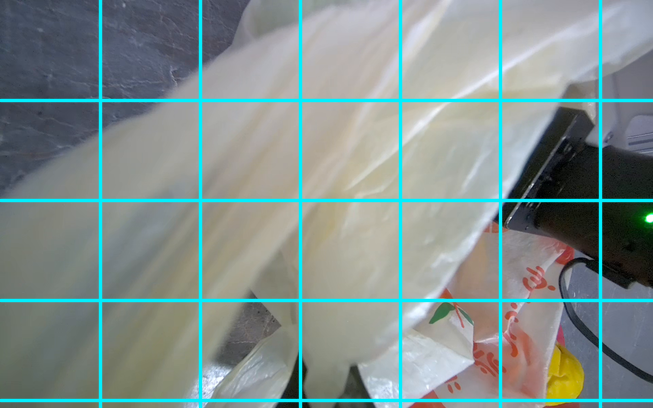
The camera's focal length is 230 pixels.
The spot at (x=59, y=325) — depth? The depth is 10.4 cm.
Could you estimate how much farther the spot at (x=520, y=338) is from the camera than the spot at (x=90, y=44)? 5.3 cm, approximately.
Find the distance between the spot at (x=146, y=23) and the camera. Depth: 12.5 cm.
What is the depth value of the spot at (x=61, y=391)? Around 10.1 cm.
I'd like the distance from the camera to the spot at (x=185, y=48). Somewhere near 13.3 cm.
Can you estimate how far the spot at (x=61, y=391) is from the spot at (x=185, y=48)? approx 16.8 cm
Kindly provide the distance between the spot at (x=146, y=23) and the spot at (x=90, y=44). Somewhere around 2.9 cm.
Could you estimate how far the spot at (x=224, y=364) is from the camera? Looks like 12.9 cm.
